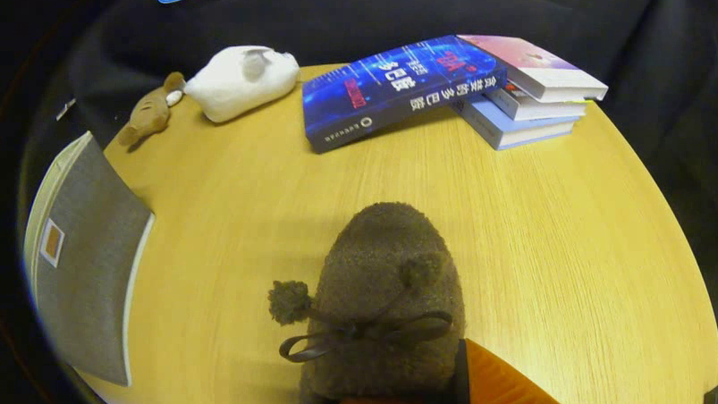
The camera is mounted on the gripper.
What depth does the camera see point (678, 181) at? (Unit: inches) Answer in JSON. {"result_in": 16.2}
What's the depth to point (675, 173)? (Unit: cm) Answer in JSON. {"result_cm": 41.8}
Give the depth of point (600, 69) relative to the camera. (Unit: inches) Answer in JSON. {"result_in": 21.1}
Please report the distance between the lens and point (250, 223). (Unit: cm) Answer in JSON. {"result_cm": 30.9}
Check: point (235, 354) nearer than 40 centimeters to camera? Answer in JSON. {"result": true}
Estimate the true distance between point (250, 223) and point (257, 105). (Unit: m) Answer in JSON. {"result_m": 0.265}
